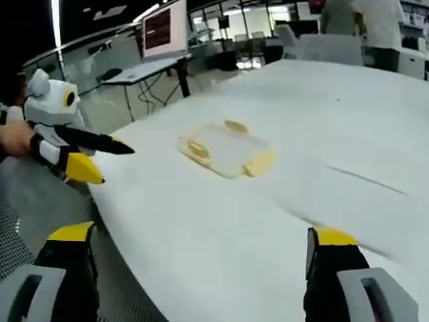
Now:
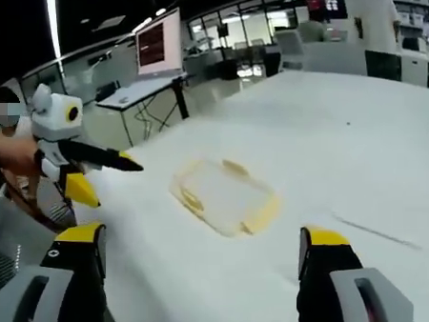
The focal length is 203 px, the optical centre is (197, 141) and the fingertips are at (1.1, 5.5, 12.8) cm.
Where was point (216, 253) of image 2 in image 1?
[221, 192]
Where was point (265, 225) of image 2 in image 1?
[264, 170]
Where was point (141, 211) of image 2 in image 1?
[149, 172]
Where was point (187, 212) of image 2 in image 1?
[192, 163]
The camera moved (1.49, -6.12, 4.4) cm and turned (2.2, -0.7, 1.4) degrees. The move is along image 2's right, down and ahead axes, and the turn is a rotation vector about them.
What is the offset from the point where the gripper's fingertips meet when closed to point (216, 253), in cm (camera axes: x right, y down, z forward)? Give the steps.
In image 1: (221, 192)
Lens distortion: too large to triangulate
Estimated depth ≈ 22.9 cm
Right of the camera ≈ 2.5 cm
Down from the camera ≈ 14.3 cm
Offset = (right, down, depth) − fingertips = (2.5, 14.3, 22.9) − (1.1, 5.5, 12.8) = (1.4, 8.8, 10.1) cm
Is that point where the fingertips would close? no
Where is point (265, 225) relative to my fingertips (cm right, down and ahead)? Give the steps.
In image 1: (264, 170)
Lens distortion: too large to triangulate
Estimated depth ≈ 24.6 cm
Right of the camera ≈ 9.2 cm
Down from the camera ≈ 11.3 cm
Offset = (right, down, depth) − fingertips = (9.2, 11.3, 24.6) − (1.1, 5.5, 12.8) = (8.1, 5.8, 11.8) cm
Is that point where the fingertips would close? no
